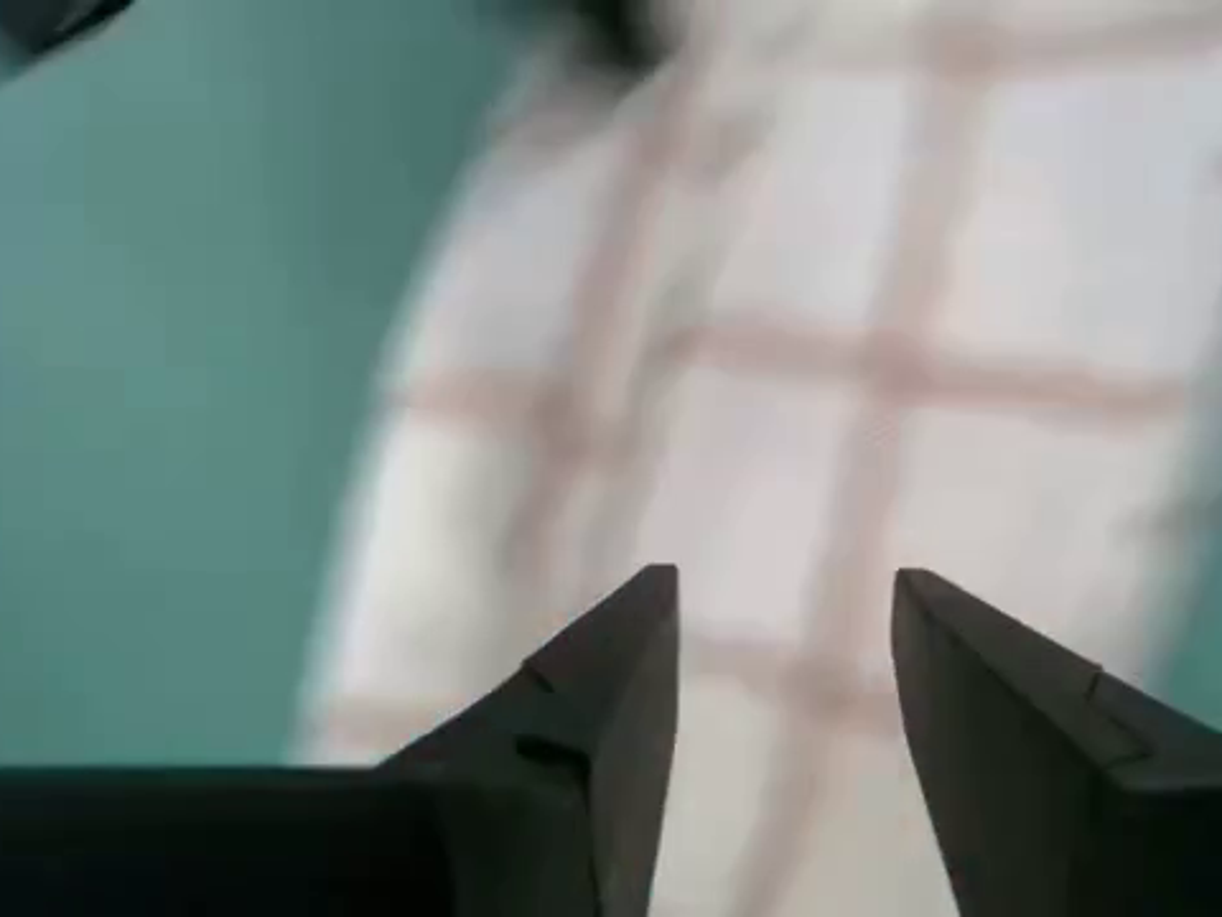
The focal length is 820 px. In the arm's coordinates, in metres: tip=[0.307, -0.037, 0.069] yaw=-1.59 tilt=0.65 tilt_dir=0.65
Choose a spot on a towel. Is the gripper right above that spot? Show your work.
Towel: at (871, 332)
Spot straight below the gripper: (892, 592)
Gap right in the image ≈ -0.002 m
Gap up in the image ≈ 0.056 m
Image right, in the arm's axes = (cos(yaw), sin(yaw)) = (cos(-1.59), sin(-1.59)) = (-0.019, -1.000)
Image up, in the arm's axes = (-sin(yaw), cos(yaw)) = (1.000, -0.019)
Move = gap right × image right + gap up × image up = -0.002 × (-0.019, -1.000) + 0.056 × (1.000, -0.019) = (0.056, 0.001) m
Target = tip + move = (0.307, -0.037) + (0.056, 0.001) = (0.363, -0.036) m
Length of the move = √(0.056² + 0.001²) = 0.056 m
Lined up (within 0.02 m)? 0.056 ≥ 0.02, so no
